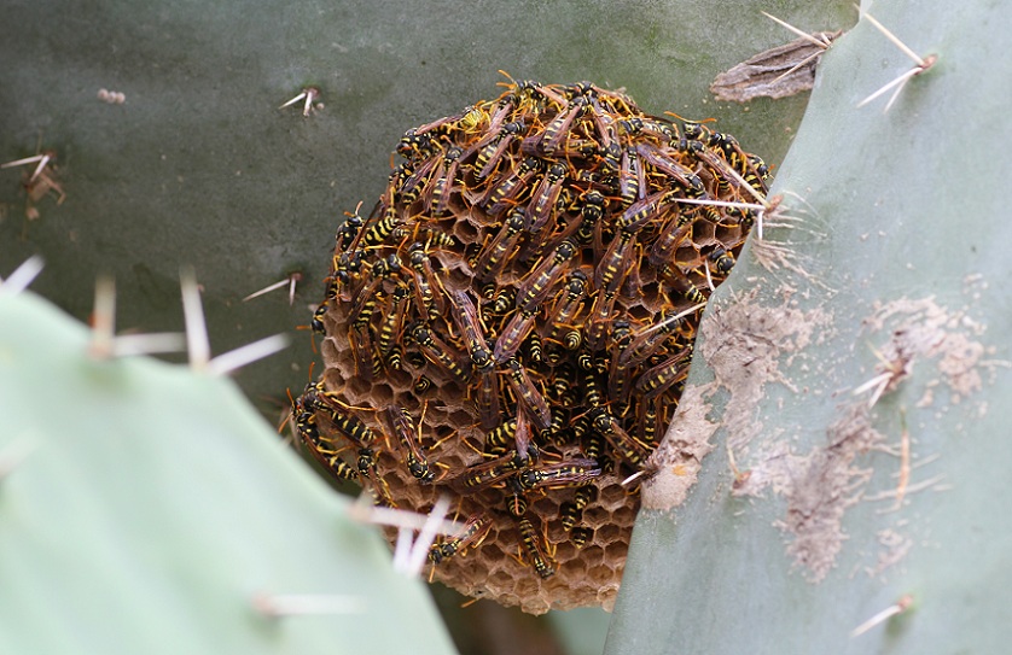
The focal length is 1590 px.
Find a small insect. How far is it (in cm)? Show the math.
Location: (411, 444)
Edge pixels: (393, 405), (428, 483)
Size in the image = sqrt((428 - 393)**2 + (483 - 405)**2) = 85 px
Real size ~ 1.6 cm
Distance = focal length * real size / size in the image = 1590 * 1.6 / 85 = 29.9 cm
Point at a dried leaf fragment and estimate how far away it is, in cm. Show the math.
Location: (774, 71)
Edge pixels: (715, 95), (842, 33)
Size in the image = sqrt((842 - 715)**2 + (95 - 33)**2) = 141 px
Real size ~ 3.1 cm
Distance = focal length * real size / size in the image = 1590 * 3.1 / 141 = 35.0 cm
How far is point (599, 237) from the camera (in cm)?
30.3
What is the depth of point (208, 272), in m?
0.358
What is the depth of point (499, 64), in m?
0.343
